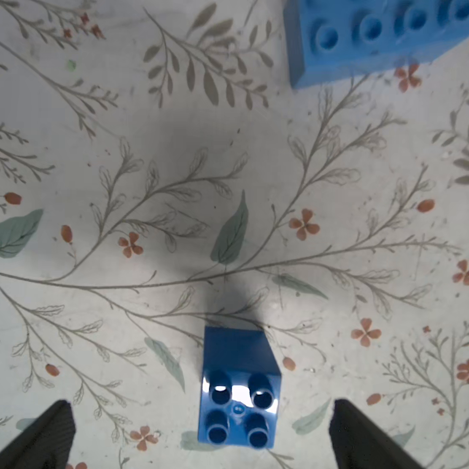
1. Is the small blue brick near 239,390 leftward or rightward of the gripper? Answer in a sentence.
The small blue brick near 239,390 lies to the gripper's right.
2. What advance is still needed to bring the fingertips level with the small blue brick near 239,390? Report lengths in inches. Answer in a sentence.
The approach depth from the fingertips to the small blue brick near 239,390 is about 0.6 inches.
